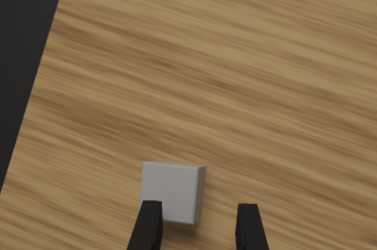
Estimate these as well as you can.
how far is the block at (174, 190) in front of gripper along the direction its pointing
1.2 centimeters.
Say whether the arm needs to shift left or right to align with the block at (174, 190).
Left.
